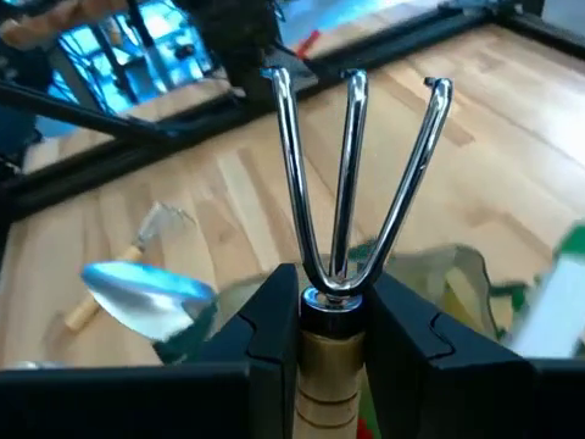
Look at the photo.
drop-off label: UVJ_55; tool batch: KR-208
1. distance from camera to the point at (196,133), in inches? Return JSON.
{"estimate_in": 20.7}
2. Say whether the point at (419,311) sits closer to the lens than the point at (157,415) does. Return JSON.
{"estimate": false}
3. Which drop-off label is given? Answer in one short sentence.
The drop-off label is UVJ_55.
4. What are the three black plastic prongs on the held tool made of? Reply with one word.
Metal
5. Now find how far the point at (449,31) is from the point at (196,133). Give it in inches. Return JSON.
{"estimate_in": 15.2}
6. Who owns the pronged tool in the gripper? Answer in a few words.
Can't tell from the photo.
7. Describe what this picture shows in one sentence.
A black gripper holds a small three-pronged metal hand rake with a wooden handle above a light wooden surface, where other small tools and a translucent container can be seen.
